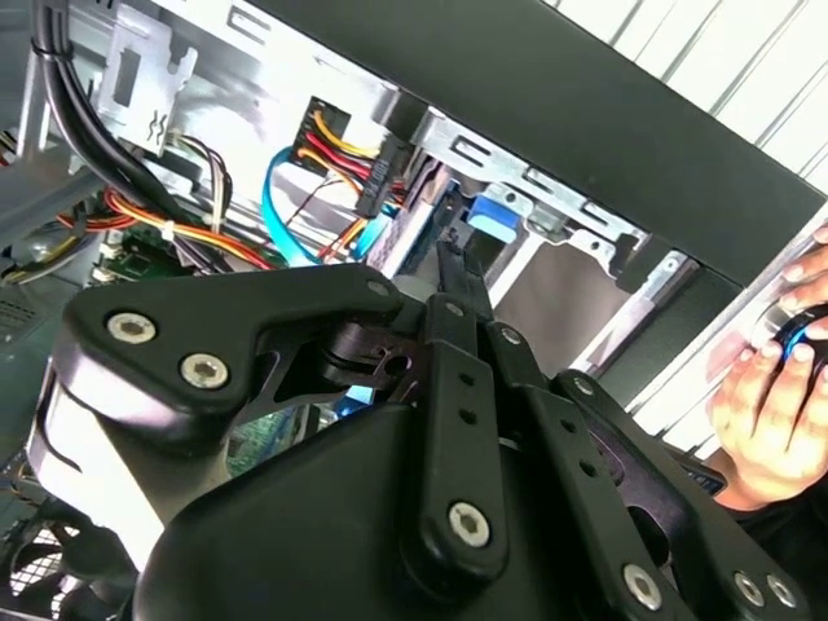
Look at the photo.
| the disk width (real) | 12 millimetres |
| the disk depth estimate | 168 millimetres |
